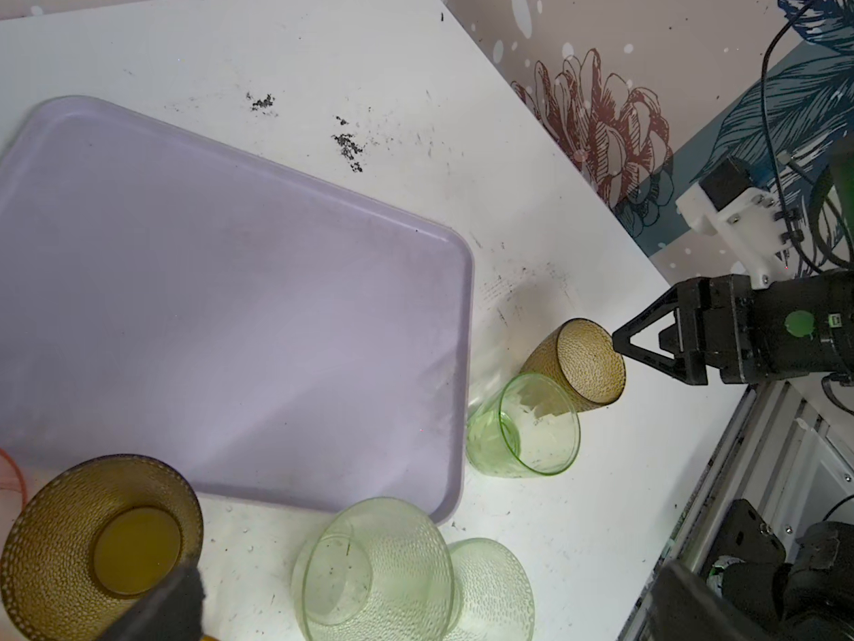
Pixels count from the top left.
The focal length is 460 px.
Prompt: How wide should I open the fingers to get around the dimpled translucent brown tumbler seen at (576, 355) in cm? Round it. Don't use digits.
Response: Eight centimetres.

Prompt: Give me the direct distance from the lilac tray seen at (172, 302) to the dimpled translucent brown tumbler seen at (576, 355). Report lengths in cm. Round it. Don't use digits.
Response: Thirty-two centimetres.

